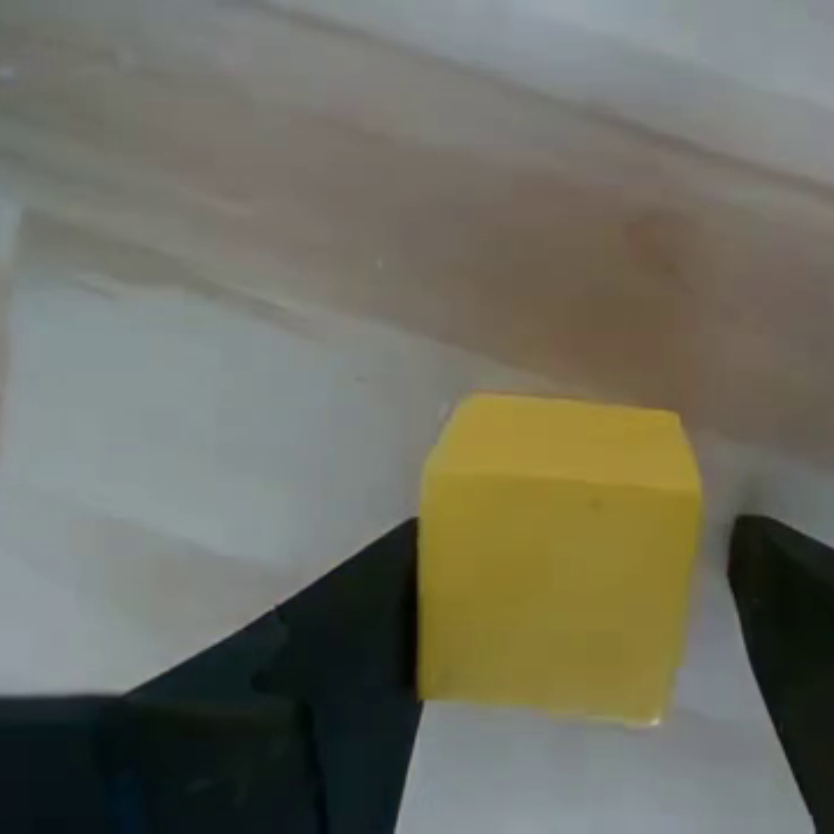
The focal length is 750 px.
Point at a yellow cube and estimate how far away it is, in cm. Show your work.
Location: (561, 494)
Opposite edges: (420, 542), (692, 572)
Size in the image = sqrt((692 - 420)^2 + (572 - 542)^2) = 274 px
True size ≈ 2.9 cm
Distance from the camera = focal length * true size / size in the image = 750 * 2.9 / 274 = 7.9 cm
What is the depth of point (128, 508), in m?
0.119
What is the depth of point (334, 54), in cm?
9.6
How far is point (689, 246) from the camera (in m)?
0.098
